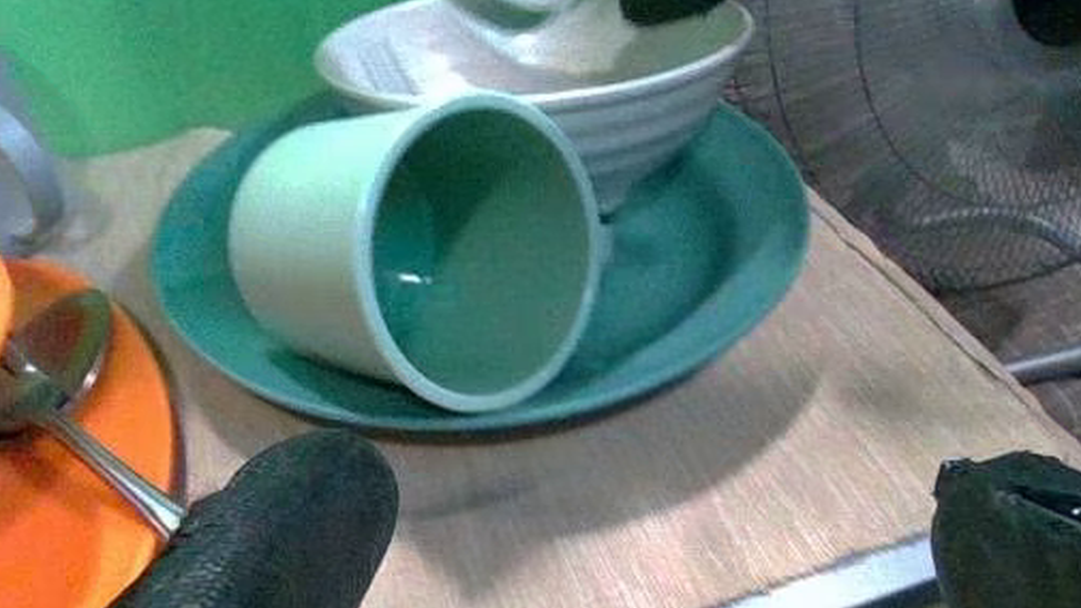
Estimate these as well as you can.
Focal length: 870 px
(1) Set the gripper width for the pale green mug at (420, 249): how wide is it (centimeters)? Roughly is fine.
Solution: 10
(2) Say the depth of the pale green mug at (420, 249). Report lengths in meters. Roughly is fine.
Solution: 0.27
